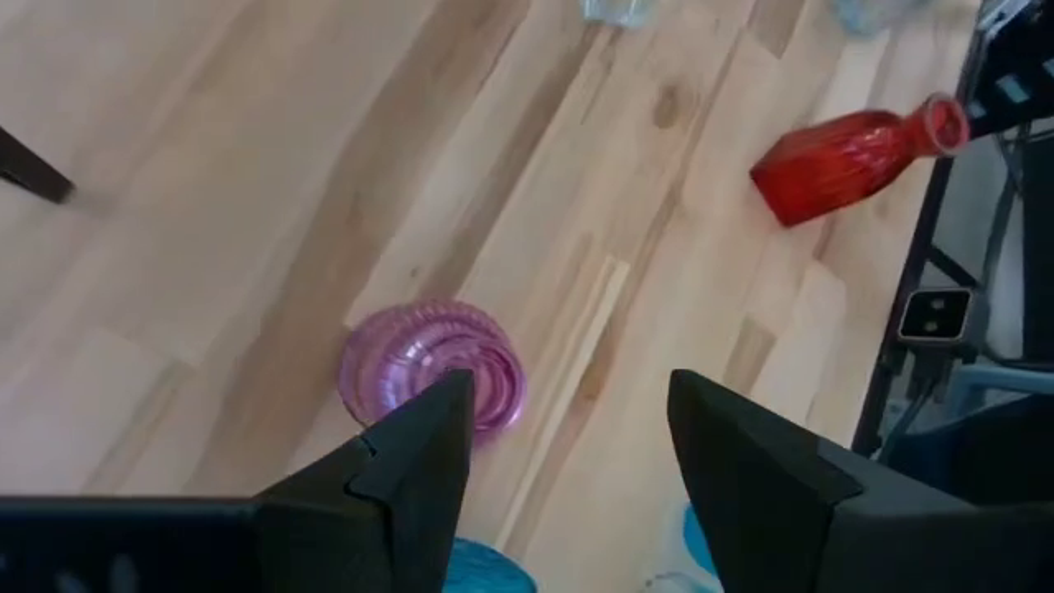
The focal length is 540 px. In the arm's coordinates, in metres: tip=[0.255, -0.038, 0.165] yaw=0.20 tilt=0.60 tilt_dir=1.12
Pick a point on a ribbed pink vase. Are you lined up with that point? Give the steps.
Ribbed pink vase: pixel (415, 345)
Spot straight below the gripper: (416, 377)
Offset right in the image ≈ -0.013 m
Offset up in the image ≈ 0.014 m
Image right, in the arm's axes = (cos(yaw), sin(yaw)) = (cos(0.20), sin(0.20)) = (0.980, 0.199)
Image up, in the arm's axes = (-sin(yaw), cos(yaw)) = (-0.199, 0.980)
Move = offset right × image right + offset up × image up = -0.013 × (0.980, 0.199) + 0.014 × (-0.199, 0.980) = (-0.016, 0.011) m
New position = tip + move = (0.255, -0.038) + (-0.016, 0.011) = (0.239, -0.027) m
Length of the move = √((-0.016)² + 0.011²) = 0.019 m
Lined up (within 0.02 m)? 0.019 < 0.02, so yes
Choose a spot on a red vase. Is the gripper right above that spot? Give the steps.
Red vase: pixel (829, 165)
Spot straight below the gripper: (416, 377)
Offset right in the image ≈ 0.249 m
Offset up in the image ≈ 0.131 m
Image right, in the arm's axes = (cos(yaw), sin(yaw)) = (cos(0.20), sin(0.20)) = (0.980, 0.199)
Image up, in the arm's axes = (-sin(yaw), cos(yaw)) = (-0.199, 0.980)
Move = offset right × image right + offset up × image up = 0.249 × (0.980, 0.199) + 0.131 × (-0.199, 0.980) = (0.218, 0.178) m
New position = tip + move = (0.255, -0.038) + (0.218, 0.178) = (0.473, 0.140) m
Length of the move = √(0.218² + 0.178²) = 0.281 m
Lined up (within 0.02 m)? 0.281 ≥ 0.02, so no
